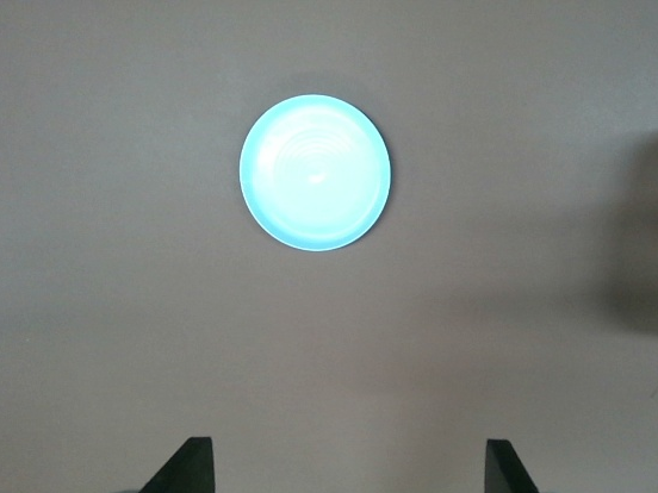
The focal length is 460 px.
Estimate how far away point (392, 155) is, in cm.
56.5
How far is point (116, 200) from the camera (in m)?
0.60
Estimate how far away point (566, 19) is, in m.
0.52
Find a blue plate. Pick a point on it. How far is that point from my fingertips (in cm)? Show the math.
Where the fingertips would meet: pixel (349, 465), depth ≈ 16.4 cm
Blue plate: pixel (315, 163), depth ≈ 56.5 cm
Forward = object depth - fingertip depth = 56.5 - 16.4 = 40.1 cm
Right of the fingertips ≈ -6.6 cm
Down from the fingertips ≈ -21.8 cm
Distance = sqrt(forward^2 + right^2 + down^2) = sqrt(40.1^2 + (-6.6)^2 + (-21.8)^2) = 46.1 cm
